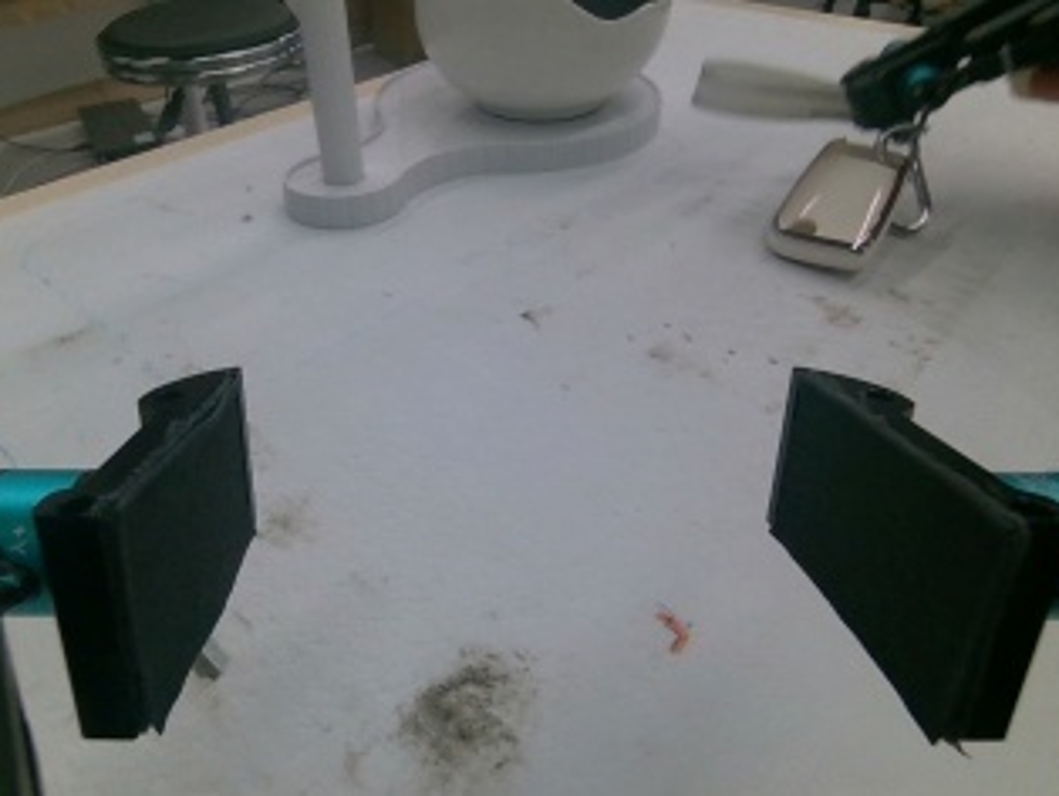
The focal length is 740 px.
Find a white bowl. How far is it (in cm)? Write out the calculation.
Pixel: (541, 59)
Edge pixels: (433, 60), (645, 60)
Apparent span = 645 - 433 = 212 px
True span ≈ 11.1 cm
Depth = focal length · true span / apparent span = 740 · 11.1 / 212 = 38.7 cm
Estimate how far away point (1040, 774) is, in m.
0.153
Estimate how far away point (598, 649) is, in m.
0.178
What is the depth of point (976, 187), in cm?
36.4
